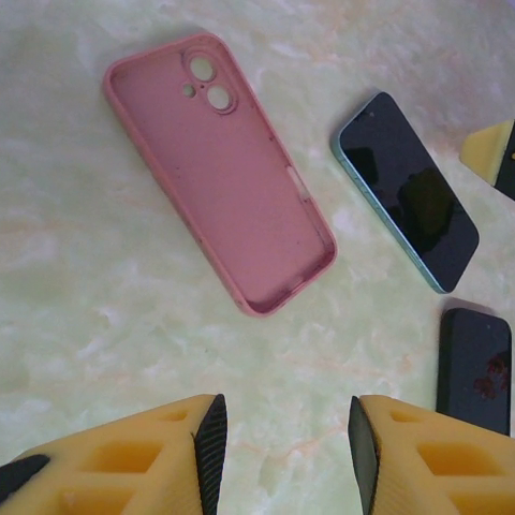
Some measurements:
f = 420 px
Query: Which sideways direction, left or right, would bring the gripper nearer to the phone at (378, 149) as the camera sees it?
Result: Right.
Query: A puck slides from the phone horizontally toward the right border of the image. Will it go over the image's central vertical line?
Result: No.
